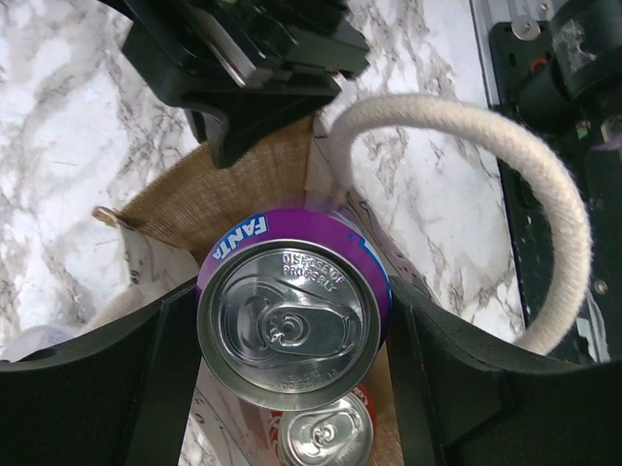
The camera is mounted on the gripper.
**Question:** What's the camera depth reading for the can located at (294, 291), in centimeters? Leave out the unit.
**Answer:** 11.4

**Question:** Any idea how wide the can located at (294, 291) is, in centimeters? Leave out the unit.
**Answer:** 6.1

